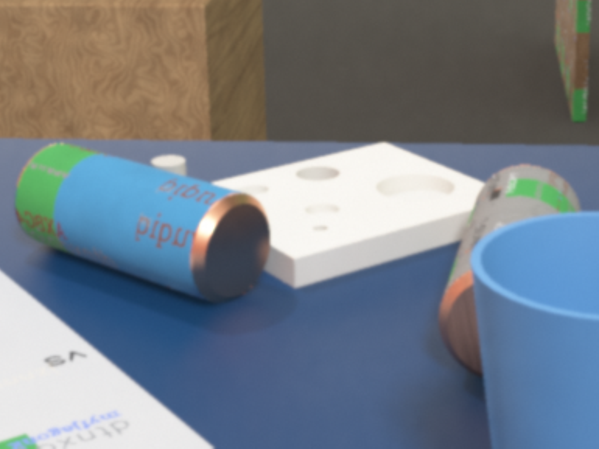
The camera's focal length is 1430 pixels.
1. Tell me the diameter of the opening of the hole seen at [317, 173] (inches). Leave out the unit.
1.0
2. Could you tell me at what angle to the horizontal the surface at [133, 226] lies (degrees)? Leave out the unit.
69
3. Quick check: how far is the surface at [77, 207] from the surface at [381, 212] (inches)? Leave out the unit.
6.2
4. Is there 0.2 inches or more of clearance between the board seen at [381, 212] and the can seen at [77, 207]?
yes
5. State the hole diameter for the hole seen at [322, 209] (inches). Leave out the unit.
0.7
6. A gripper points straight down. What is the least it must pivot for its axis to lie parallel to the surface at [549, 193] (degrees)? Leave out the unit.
62
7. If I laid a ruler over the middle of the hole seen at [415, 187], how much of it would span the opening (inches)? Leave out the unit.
1.7
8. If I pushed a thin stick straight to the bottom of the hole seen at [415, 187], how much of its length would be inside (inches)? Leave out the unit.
0.3
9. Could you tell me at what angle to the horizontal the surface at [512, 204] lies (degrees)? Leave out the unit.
7
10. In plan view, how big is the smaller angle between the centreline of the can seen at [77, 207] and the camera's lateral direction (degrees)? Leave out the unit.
41
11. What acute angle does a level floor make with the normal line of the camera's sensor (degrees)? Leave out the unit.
21
